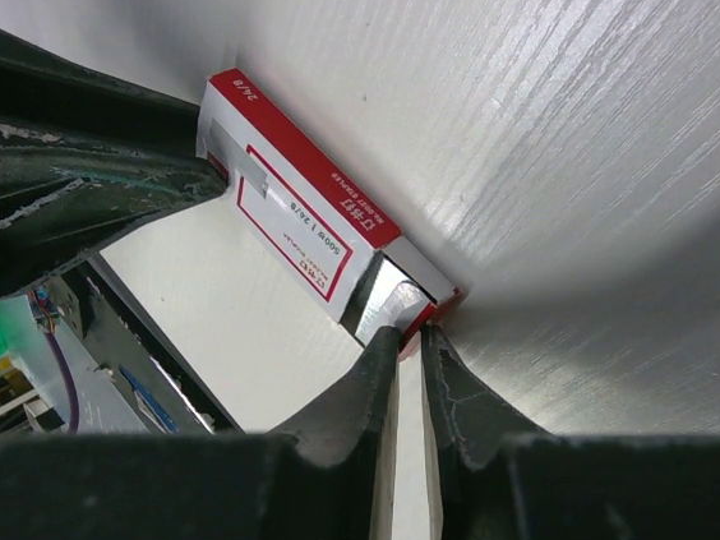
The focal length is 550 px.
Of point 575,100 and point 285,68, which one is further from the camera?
point 285,68

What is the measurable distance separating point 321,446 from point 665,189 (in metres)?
0.071

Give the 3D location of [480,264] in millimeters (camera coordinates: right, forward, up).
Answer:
(29, 130, 1)

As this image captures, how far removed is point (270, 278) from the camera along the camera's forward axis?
20.6 cm

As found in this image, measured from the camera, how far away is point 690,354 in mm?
101

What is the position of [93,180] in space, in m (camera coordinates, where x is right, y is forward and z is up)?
(-0.071, 0.156, 0.024)

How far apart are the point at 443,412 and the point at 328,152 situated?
87 millimetres

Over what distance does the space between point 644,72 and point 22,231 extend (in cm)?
16.7

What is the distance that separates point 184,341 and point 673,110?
0.271 metres

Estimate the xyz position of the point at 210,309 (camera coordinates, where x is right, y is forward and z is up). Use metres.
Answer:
(-0.067, 0.258, -0.018)

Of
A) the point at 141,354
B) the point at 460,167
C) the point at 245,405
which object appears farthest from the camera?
the point at 141,354

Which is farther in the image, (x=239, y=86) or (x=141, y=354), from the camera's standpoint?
(x=141, y=354)

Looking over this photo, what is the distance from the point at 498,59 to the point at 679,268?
0.169ft

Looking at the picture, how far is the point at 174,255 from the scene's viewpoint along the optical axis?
10.21 inches

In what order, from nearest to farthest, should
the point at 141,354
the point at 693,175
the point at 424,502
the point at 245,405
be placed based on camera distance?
1. the point at 693,175
2. the point at 424,502
3. the point at 245,405
4. the point at 141,354

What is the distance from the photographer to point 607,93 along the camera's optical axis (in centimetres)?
9.1

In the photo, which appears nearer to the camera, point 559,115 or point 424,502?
point 559,115

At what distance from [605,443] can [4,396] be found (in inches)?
189.07

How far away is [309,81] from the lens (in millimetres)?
142

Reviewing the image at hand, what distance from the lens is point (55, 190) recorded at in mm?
155

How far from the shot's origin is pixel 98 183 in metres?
0.157

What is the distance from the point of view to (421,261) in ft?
0.454

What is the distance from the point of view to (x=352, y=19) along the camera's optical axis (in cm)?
12.3
